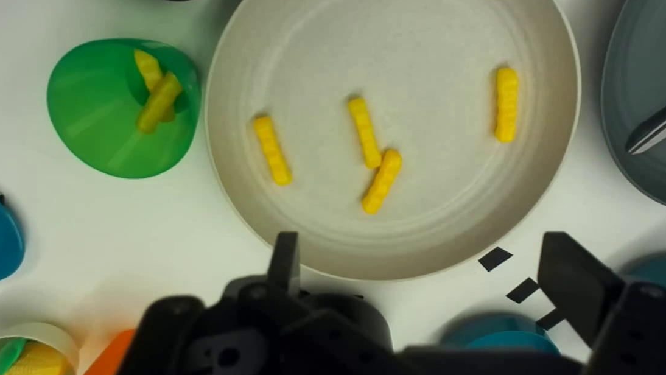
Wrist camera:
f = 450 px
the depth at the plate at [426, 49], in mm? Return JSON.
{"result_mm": 303}
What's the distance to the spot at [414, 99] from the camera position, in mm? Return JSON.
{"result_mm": 319}
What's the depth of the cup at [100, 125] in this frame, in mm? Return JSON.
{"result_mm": 273}
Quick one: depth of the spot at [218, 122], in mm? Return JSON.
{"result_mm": 299}
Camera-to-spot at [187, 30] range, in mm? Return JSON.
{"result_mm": 296}
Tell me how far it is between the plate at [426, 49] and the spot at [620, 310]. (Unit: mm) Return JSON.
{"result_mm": 234}
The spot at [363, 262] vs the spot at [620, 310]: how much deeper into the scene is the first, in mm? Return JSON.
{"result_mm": 261}
